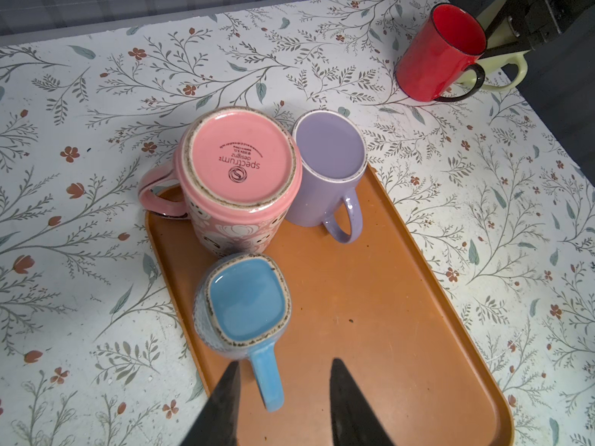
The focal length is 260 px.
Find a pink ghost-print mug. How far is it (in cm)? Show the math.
Pixel: (235, 167)
Edges: (178, 144), (285, 213)
Span in pixels = sqrt((285 - 178)**2 + (213 - 144)**2) = 127 px
True span ~ 8.1 cm
Depth = focal length * true span / span in pixels = 260 * 8.1 / 127 = 16.6 cm
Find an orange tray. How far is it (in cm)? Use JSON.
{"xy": [374, 314], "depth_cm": 28.3}
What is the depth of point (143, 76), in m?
0.31
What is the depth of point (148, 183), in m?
0.20
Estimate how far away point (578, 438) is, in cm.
29.9
